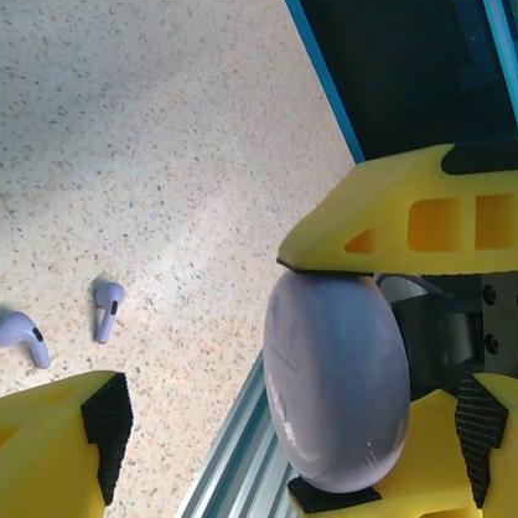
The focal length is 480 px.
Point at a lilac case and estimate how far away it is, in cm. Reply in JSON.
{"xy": [336, 394], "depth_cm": 8.8}
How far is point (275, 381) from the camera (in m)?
0.11
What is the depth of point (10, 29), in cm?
25.7
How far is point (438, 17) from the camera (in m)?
0.58
